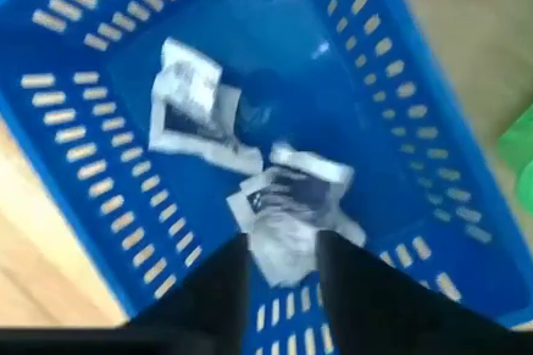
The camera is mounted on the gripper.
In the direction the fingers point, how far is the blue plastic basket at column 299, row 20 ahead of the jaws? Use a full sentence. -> The blue plastic basket at column 299, row 20 is 6.3 centimeters ahead.
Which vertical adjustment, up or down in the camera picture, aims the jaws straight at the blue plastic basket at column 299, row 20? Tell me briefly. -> That's a move up.
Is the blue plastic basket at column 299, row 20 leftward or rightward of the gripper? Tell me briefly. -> Hmm, right.
